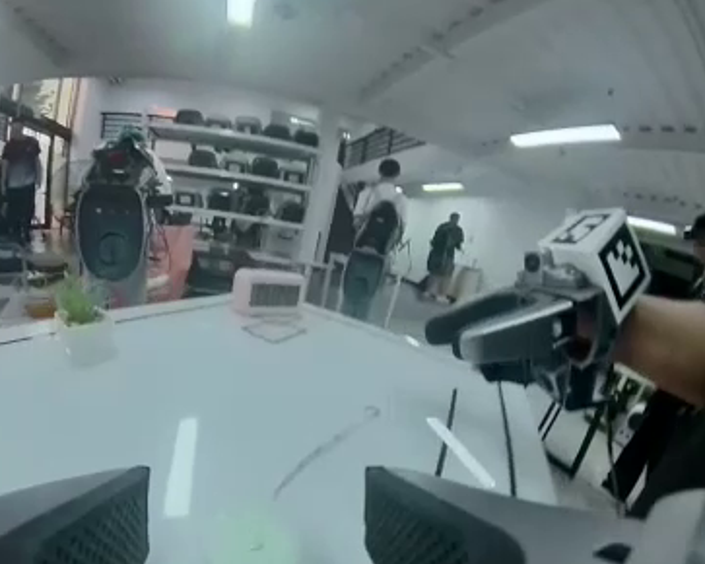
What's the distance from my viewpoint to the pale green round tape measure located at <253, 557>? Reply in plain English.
The pale green round tape measure located at <253, 557> sits about 111 mm away.
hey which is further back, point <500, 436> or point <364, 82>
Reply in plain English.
Farther: point <364, 82>
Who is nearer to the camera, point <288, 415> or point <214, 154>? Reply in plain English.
Point <288, 415>.
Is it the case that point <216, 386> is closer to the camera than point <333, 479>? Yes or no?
No
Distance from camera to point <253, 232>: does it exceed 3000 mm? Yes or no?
Yes
